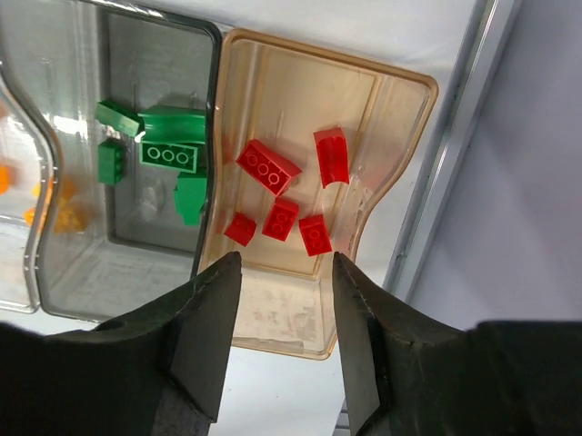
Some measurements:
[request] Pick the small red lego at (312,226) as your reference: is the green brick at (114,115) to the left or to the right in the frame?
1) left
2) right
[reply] 1)
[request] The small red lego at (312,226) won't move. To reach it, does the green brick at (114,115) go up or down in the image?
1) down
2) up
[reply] 1)
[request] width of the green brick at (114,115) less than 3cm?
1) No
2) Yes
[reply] 2)
